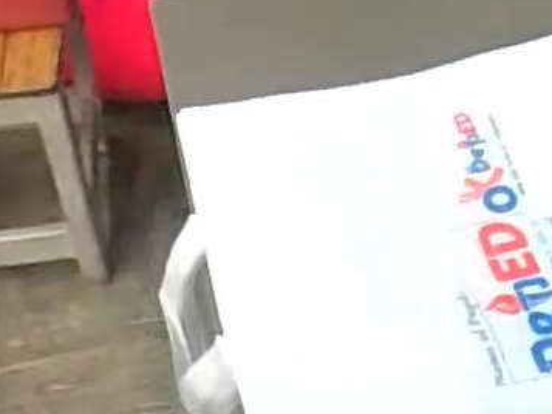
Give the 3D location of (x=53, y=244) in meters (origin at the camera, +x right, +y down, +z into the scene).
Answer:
(-0.319, 0.053, 1.561)

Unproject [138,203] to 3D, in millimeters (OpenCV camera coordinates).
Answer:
(-228, -8, 1804)

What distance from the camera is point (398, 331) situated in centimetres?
71.2

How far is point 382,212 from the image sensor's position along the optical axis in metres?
0.766

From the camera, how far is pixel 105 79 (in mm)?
1729

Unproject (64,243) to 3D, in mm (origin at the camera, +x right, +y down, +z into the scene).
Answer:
(-304, 51, 1565)

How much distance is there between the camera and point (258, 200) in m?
0.761

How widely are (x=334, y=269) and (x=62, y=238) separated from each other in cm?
89.0

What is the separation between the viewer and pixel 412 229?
0.761 metres

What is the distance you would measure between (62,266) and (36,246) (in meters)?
0.097

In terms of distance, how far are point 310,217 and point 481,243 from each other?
0.121m

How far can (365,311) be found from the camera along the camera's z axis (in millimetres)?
720

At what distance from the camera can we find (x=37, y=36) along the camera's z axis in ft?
4.476

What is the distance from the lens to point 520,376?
69.4cm

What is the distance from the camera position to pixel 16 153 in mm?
1824

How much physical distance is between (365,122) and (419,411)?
0.233 m

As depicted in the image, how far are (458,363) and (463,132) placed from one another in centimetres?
19.1
